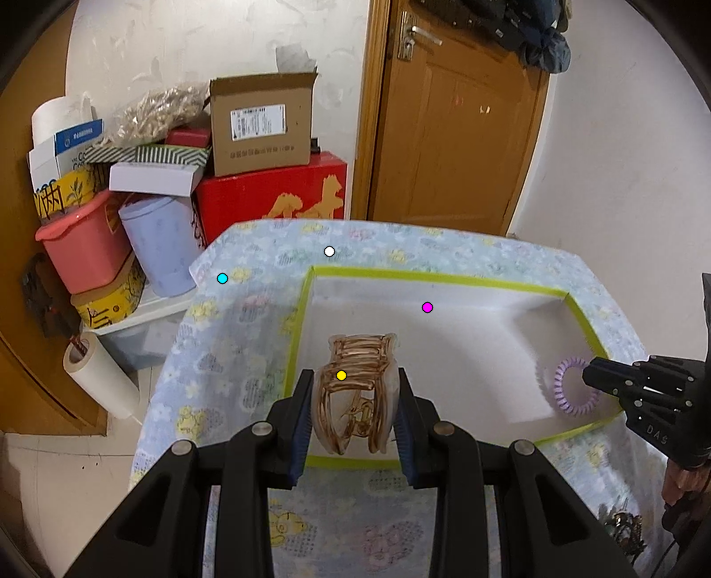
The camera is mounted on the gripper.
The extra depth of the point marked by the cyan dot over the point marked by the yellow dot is 5.9 in.
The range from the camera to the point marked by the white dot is 11.8 in.
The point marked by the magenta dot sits 9.4 in from the camera.
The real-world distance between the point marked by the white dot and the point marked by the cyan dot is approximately 4.7 in.
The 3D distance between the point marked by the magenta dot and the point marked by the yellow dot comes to 6.0 in.
